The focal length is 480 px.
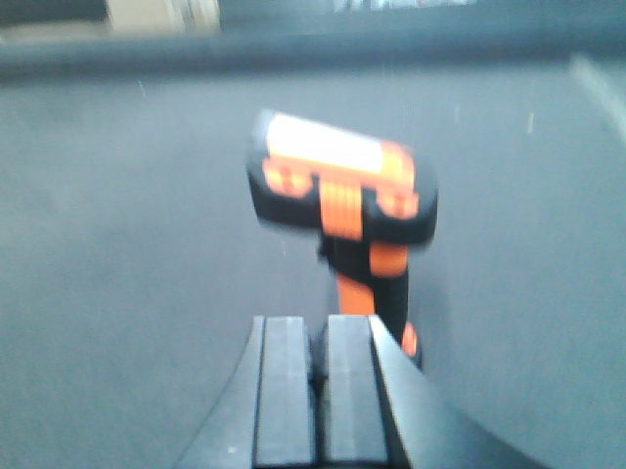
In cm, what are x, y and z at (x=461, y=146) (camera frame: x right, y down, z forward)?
(19.0, -9.6, 62.4)

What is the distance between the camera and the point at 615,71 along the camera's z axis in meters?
0.755

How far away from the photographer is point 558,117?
65.6 cm

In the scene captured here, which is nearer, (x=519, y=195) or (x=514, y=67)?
(x=519, y=195)

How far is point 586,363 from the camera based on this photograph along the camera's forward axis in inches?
13.68

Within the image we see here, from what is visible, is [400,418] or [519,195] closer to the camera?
[400,418]

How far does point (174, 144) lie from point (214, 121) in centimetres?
8.1

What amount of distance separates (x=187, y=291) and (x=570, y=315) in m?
0.327

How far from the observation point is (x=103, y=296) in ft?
1.501

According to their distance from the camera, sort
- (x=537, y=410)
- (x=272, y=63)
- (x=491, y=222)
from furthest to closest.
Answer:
1. (x=272, y=63)
2. (x=491, y=222)
3. (x=537, y=410)

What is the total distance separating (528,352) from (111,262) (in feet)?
1.296

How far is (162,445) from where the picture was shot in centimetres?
32.9

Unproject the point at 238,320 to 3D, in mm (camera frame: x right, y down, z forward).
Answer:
(-64, 86, 415)

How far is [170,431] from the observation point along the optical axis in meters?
0.337

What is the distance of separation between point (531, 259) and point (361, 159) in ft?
0.839

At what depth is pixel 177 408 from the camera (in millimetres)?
351

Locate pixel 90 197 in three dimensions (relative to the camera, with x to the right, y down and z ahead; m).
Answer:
(-0.279, -0.029, 0.609)

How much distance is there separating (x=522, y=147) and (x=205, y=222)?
39.8 centimetres

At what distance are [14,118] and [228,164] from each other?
18.28 inches

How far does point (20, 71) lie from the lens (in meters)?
0.971

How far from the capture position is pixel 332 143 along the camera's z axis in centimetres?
27.0

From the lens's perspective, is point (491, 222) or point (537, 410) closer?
point (537, 410)

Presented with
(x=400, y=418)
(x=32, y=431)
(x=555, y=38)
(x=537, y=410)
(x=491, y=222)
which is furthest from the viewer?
(x=555, y=38)
